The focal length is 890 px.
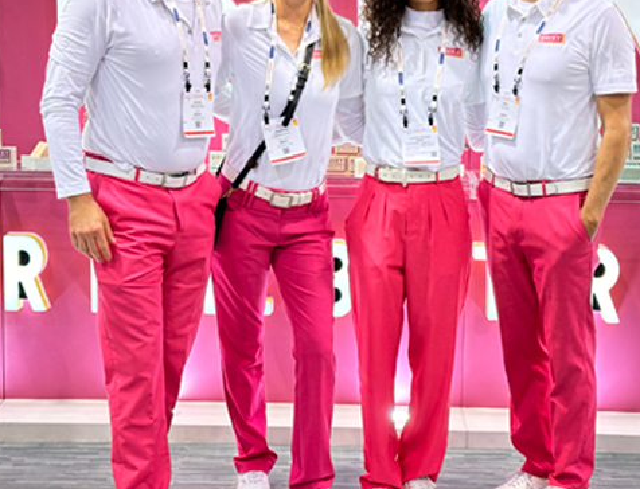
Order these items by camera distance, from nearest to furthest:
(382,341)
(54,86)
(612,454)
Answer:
(54,86), (382,341), (612,454)

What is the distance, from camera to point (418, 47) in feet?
9.37

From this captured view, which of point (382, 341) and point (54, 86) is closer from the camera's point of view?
point (54, 86)

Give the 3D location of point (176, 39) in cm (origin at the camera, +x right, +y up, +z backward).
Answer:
(-42, 60, -259)

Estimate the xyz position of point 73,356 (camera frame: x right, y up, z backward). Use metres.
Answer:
(-1.06, -0.48, -3.85)

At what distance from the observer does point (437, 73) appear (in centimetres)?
284

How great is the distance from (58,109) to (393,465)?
162 cm

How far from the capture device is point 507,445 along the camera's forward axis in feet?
12.0

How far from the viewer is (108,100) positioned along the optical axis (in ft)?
8.51

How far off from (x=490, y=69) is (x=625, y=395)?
5.54 feet

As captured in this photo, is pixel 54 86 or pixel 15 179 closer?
pixel 54 86

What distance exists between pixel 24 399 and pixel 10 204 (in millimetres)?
849

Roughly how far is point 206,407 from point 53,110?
1718 millimetres

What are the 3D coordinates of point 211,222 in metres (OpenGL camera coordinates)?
(-0.34, 0.07, -2.76)

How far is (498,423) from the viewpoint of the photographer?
369cm

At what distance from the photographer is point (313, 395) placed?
296cm

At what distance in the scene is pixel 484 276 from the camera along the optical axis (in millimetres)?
3736

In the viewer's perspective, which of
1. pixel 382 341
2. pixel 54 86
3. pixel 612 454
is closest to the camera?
pixel 54 86

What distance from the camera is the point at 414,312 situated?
2.96 metres

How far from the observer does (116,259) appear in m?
2.61

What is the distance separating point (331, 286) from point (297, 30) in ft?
2.81

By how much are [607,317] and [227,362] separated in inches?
65.2

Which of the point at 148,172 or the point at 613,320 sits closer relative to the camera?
the point at 148,172
